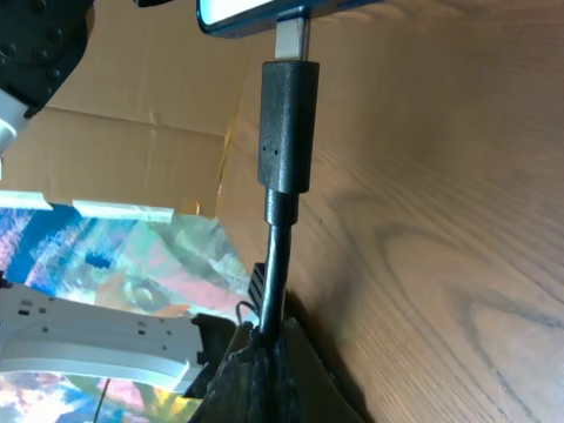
Tell me the distance between point 530,354 and the charger seen at 287,123. [millimetres] Reply in plain English.
Answer: The 3D distance between point 530,354 and the charger seen at 287,123 comes to 266 mm.
Check whether the distance from the camera to point 530,354 exceeds 400 mm. (yes/no)
Answer: No.
Along the viewing direction, how far away is the charger seen at 287,123? [millimetres] Reply in plain English.
Answer: The scene depth at the charger seen at 287,123 is 81 mm.
Distance of point 56,20 relative to point 227,152? [millimetres] Reply in plain English.
Answer: The estimated distance from point 56,20 to point 227,152 is 741 mm.
Would point 34,109 be farther from the viewpoint than point 427,149? (yes/no)
Answer: No.
What distance is point 501,199 from the camera at? [millimetres] Reply in plain English.
Answer: The scene depth at point 501,199 is 288 mm.
Please tell me the depth of point 227,152 as seen from the camera. [millimetres] Reply in plain English.
Answer: The range from the camera to point 227,152 is 916 mm.
